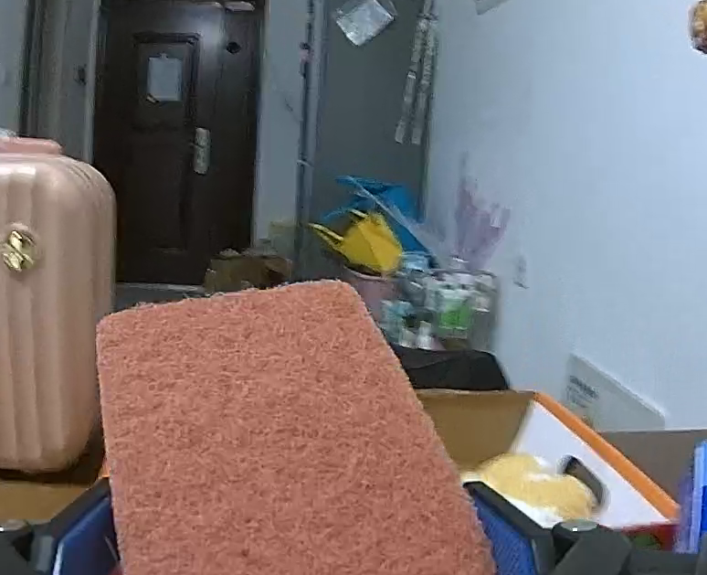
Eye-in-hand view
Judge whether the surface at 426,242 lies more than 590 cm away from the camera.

No.

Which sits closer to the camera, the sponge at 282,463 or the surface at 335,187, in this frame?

The sponge at 282,463.

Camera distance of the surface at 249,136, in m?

4.594 m.

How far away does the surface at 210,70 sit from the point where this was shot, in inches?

175.4 in.

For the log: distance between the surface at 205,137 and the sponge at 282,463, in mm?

4649 mm.

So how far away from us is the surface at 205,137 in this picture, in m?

4.542 m.

